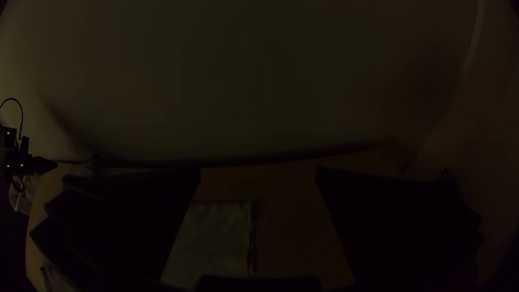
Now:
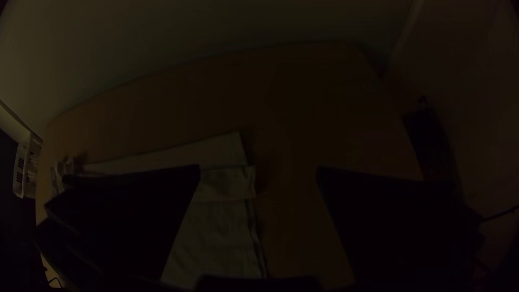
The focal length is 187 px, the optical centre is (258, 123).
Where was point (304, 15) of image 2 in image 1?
[333, 119]
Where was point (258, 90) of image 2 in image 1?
[262, 229]
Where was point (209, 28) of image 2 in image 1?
[208, 131]
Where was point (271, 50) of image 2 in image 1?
[287, 166]
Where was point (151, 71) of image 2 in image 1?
[144, 159]
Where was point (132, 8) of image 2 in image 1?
[113, 92]
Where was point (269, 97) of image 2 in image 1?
[275, 240]
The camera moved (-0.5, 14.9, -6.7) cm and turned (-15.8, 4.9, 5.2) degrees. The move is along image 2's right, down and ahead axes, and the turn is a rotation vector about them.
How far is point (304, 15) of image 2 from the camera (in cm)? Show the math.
In image 1: (333, 119)
Lens distortion: too large to triangulate
Depth by eye ≈ 37.4 cm
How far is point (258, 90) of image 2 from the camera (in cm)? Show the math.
In image 1: (262, 229)
Lens distortion: too large to triangulate
Depth by eye ≈ 35.2 cm
